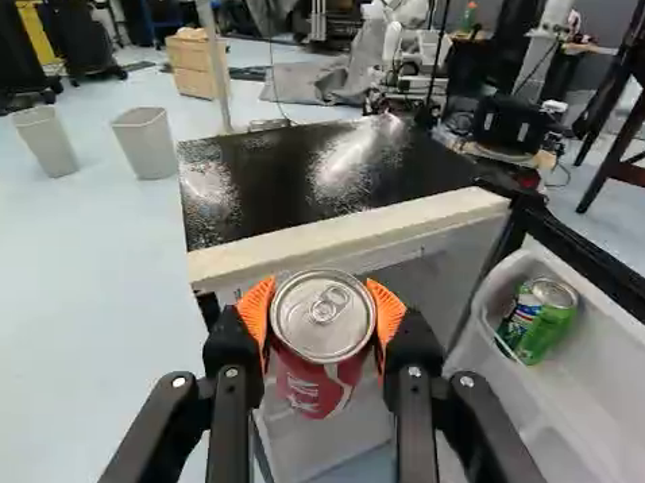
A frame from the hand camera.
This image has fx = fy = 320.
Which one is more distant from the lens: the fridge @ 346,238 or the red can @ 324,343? Farther: the fridge
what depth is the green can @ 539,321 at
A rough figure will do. 39 centimetres, roughly.
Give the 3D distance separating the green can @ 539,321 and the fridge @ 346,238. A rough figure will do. 25 centimetres or so.
